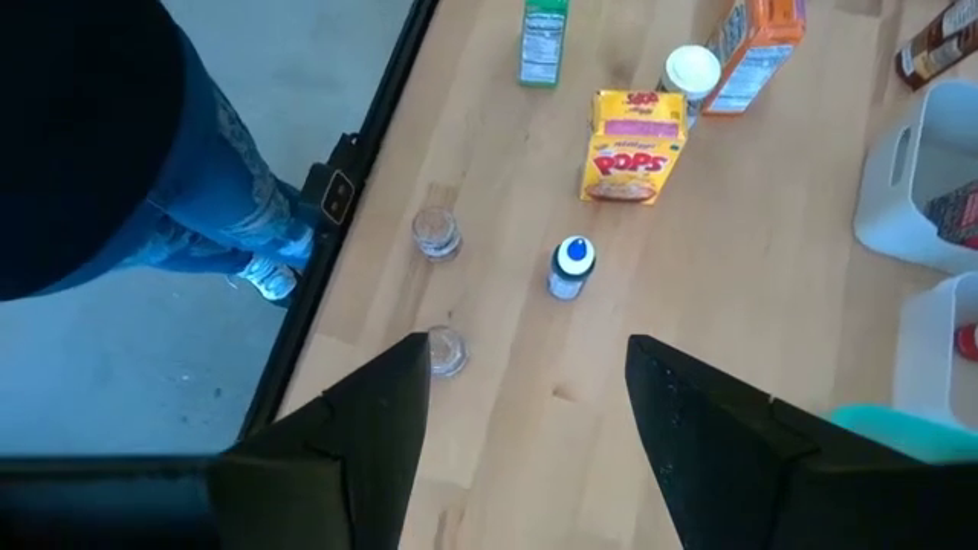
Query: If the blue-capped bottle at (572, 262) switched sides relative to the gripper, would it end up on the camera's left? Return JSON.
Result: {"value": "yes"}
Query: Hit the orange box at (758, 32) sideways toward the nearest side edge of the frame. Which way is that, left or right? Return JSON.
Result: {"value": "right"}
